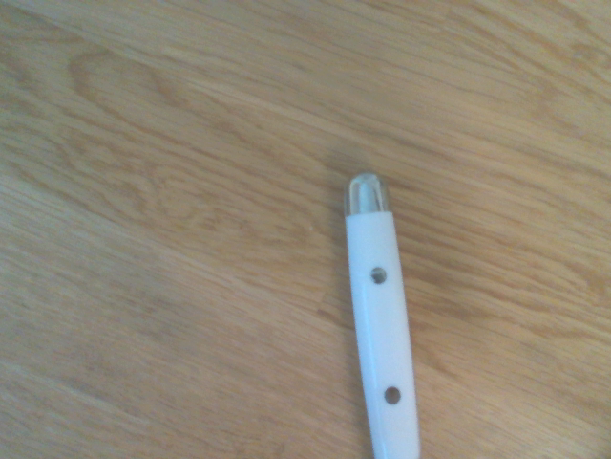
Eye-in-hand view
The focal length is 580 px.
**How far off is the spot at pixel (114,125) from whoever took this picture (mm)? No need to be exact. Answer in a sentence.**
The distance from the camera to the spot at pixel (114,125) comes out to 187 mm.

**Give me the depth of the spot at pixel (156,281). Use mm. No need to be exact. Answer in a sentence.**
Seen from the camera, the spot at pixel (156,281) lies at a depth of 182 mm.

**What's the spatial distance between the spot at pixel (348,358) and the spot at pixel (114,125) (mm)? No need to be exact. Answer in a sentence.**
The distance separating the spot at pixel (348,358) and the spot at pixel (114,125) is roughly 105 mm.

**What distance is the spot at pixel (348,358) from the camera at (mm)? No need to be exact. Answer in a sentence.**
The distance between the lens and the spot at pixel (348,358) is 181 mm.

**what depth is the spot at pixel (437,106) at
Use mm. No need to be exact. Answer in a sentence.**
Measured from the camera, the spot at pixel (437,106) is 191 mm away.

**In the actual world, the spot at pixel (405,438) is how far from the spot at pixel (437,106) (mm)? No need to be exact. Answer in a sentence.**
Measured point to point, the spot at pixel (405,438) and the spot at pixel (437,106) are 104 mm apart.

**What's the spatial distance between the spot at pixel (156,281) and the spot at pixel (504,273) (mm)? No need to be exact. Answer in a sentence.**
From the spot at pixel (156,281) to the spot at pixel (504,273) it is 110 mm.

